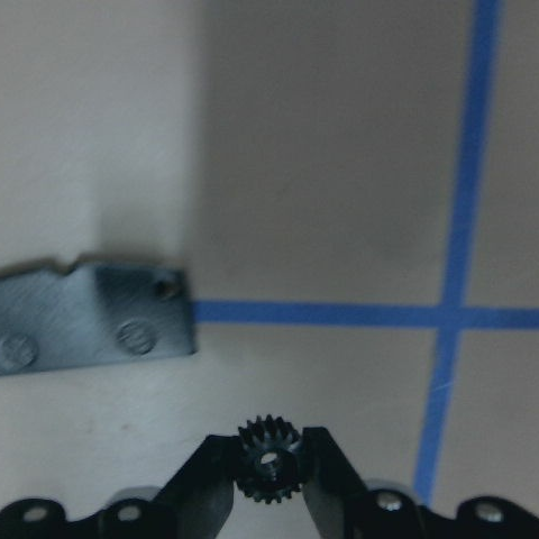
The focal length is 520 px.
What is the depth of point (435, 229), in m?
0.202
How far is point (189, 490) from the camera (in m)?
0.116
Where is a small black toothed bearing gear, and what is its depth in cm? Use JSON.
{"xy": [268, 477], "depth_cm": 13.2}
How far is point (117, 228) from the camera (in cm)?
19.5
